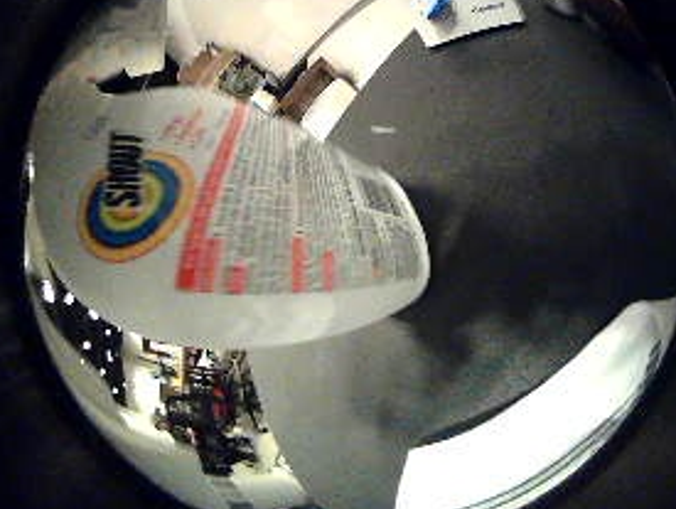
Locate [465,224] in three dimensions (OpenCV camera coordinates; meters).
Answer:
(0.077, -0.015, 0.095)

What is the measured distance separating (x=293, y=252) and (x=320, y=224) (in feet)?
0.04

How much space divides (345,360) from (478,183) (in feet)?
0.52

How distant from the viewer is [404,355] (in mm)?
106

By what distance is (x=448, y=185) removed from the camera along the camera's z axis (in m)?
0.11

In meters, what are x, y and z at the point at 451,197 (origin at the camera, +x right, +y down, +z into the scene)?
(0.076, -0.035, 0.105)

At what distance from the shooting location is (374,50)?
46.8cm

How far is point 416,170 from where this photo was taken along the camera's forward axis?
0.13 meters

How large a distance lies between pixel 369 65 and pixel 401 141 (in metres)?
0.89

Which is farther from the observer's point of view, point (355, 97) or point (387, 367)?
point (355, 97)

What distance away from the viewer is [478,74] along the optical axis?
0.297 ft

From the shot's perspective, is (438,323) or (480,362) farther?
(438,323)

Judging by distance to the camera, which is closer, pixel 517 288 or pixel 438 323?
pixel 517 288

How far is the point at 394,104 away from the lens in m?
0.17

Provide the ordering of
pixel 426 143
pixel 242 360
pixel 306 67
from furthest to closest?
pixel 242 360
pixel 306 67
pixel 426 143

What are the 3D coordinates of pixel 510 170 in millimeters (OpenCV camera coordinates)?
(107, -46, 76)

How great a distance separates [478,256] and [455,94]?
0.520ft

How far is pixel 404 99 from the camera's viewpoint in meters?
0.16

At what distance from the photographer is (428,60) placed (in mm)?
142

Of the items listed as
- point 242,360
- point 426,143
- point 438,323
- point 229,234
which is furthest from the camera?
point 242,360

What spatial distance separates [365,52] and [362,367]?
1059 millimetres

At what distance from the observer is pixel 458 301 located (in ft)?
0.30

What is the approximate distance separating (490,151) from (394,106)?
0.14 metres
